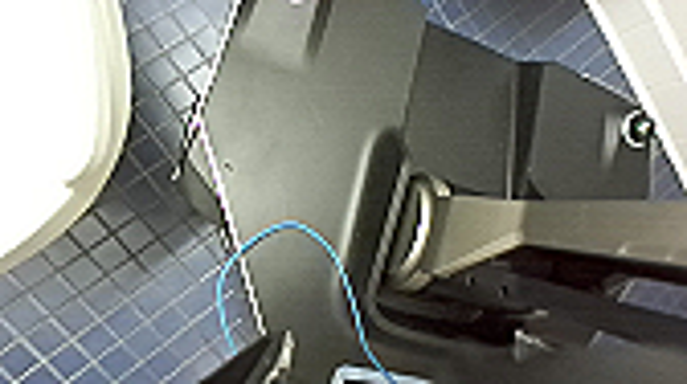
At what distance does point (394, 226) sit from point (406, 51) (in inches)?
9.26

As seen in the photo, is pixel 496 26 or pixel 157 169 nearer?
pixel 157 169

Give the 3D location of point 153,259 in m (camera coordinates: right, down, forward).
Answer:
(-0.320, 0.100, 0.631)

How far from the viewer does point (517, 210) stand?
0.902ft

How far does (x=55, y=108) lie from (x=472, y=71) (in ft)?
1.660

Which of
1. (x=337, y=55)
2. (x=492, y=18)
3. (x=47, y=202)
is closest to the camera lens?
(x=47, y=202)

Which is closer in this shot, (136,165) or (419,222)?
(419,222)

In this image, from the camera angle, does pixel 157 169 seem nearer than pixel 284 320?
No

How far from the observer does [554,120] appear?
1.741ft

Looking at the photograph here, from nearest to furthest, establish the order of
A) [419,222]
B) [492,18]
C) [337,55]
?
[419,222]
[337,55]
[492,18]

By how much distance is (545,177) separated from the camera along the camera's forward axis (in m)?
0.521

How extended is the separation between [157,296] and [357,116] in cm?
47.1

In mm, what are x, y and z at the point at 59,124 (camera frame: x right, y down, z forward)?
(-190, -53, 248)

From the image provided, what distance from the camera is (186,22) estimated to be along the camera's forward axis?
2.130 ft

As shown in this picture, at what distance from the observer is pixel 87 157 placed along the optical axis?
0.782ft

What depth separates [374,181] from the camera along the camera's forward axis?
426mm

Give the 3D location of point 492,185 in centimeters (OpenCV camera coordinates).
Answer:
(22.5, -2.3, 53.4)

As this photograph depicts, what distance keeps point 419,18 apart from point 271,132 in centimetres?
24.7

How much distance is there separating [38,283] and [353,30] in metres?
0.625

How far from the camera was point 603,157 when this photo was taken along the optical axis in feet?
1.799

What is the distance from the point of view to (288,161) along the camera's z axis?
16.11 inches

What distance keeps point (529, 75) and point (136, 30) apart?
65.1 cm

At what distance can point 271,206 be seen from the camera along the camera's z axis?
0.398 metres
